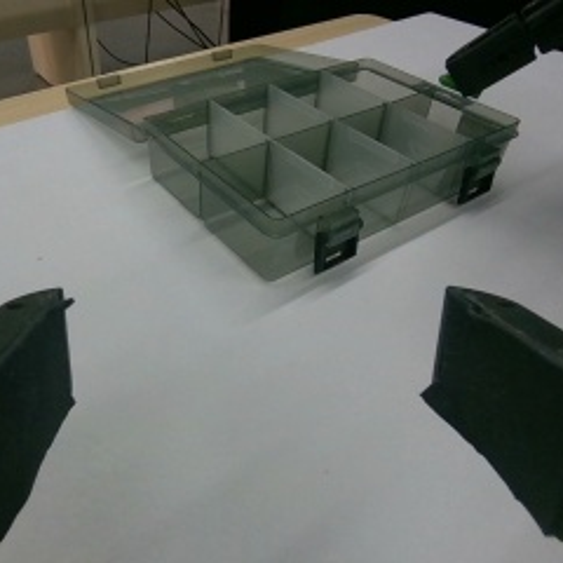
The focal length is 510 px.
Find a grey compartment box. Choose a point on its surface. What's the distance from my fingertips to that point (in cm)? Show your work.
Where the fingertips would meet: at (259, 311), depth: about 11.2 cm
Grey compartment box: at (277, 163), depth: about 28.7 cm
Ahead = object depth - fingertip depth = 28.7 - 11.2 = 17.5 cm
Right of the fingertips: about 2.7 cm
Down from the fingertips: about -7.3 cm
Total distance = sqrt(ahead^2 + right^2 + down^2) = sqrt(17.5^2 + 2.7^2 + (-7.3)^2) = 19.2 cm
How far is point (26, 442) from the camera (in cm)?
8.0
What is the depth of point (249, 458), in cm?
19.3
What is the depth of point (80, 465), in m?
0.189
